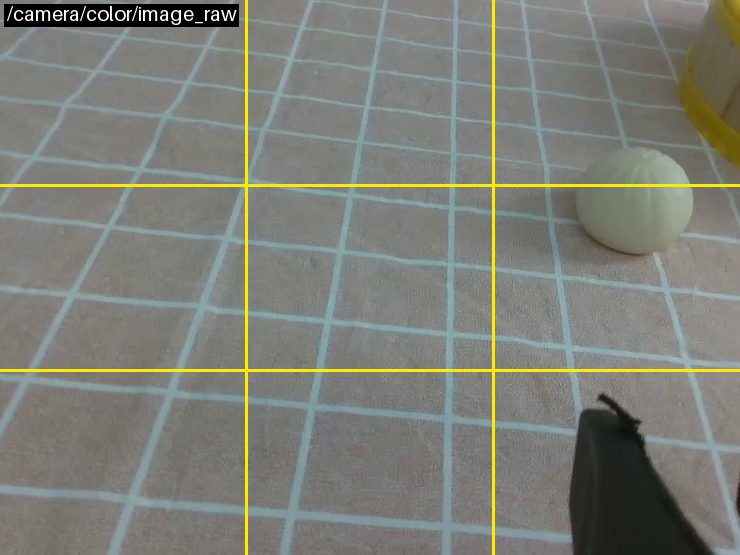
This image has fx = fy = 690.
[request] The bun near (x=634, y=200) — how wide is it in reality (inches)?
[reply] Around 2.0 inches.
